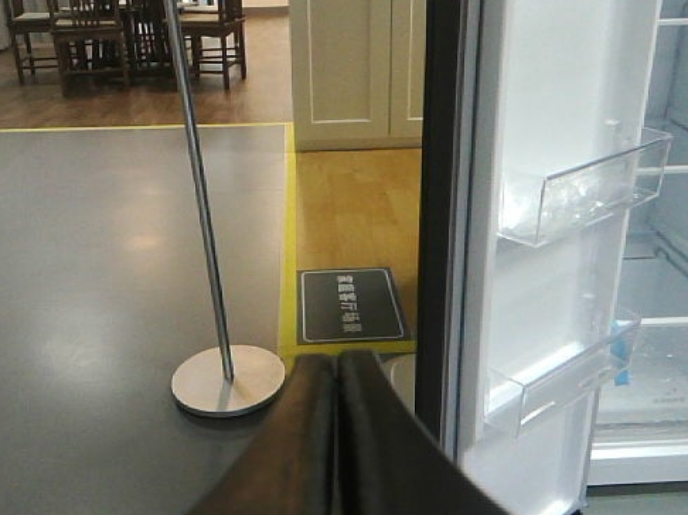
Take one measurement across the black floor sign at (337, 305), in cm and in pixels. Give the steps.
Real size ≈ 28.7 cm
Edge pixels: (299, 307), (398, 303)
Size in the image = √((398 - 299)² + (307 - 303)²) = 99 px
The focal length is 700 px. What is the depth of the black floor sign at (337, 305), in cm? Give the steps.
Depth = focal length × real size / size in the image = 700 × 28.7 / 99 = 202.9 cm
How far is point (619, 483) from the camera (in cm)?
132.0
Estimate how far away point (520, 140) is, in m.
0.828
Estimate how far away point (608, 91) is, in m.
0.905
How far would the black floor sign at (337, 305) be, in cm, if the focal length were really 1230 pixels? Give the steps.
Depth = focal length × real size / size in the image = 1230 × 28.7 / 99 = 356.6 cm
